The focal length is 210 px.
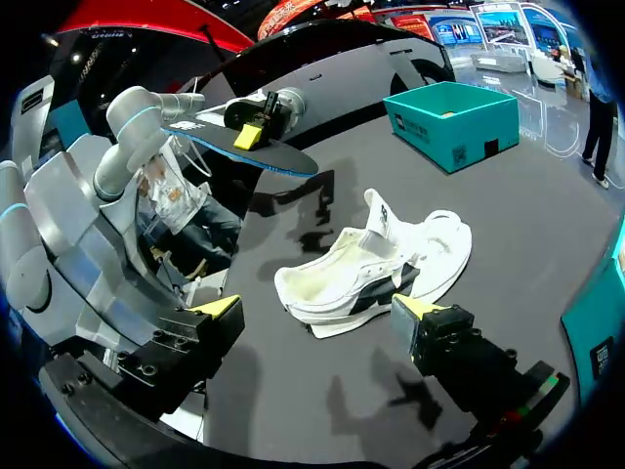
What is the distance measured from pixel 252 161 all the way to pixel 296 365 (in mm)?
295

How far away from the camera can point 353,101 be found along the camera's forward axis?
227.2 cm

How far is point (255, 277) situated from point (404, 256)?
0.351 meters

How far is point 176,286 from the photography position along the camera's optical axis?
0.933m

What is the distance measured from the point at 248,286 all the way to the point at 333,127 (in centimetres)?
253.9

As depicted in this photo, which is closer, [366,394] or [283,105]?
[366,394]

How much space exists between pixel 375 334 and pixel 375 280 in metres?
0.098

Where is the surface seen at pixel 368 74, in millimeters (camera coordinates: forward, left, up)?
(2032, -644, 1868)

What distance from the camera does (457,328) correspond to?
63 mm

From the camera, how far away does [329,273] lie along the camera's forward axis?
0.283m

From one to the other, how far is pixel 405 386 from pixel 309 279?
19.8cm

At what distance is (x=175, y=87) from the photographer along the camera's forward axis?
10.965 ft

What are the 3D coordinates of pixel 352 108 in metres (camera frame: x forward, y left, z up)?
(2.350, -0.452, 1.490)

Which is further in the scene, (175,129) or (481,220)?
(481,220)

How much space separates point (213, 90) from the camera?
203.0cm

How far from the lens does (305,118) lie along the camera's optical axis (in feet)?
7.854

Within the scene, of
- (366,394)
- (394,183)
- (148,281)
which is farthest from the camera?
(148,281)

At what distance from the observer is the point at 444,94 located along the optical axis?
565 millimetres

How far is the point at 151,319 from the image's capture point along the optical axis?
452 mm

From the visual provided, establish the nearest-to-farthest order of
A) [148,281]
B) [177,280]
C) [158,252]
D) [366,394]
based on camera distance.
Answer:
[366,394] < [148,281] < [177,280] < [158,252]

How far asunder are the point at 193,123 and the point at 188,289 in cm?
103.0

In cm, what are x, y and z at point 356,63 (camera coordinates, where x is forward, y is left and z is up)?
(193.0, -48.8, 197.1)
